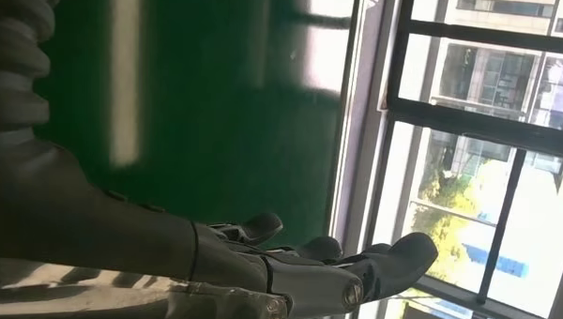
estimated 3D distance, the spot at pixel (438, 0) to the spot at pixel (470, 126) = 0.88 meters
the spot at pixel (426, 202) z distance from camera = 2.87 meters
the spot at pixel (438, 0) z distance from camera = 2.59 meters
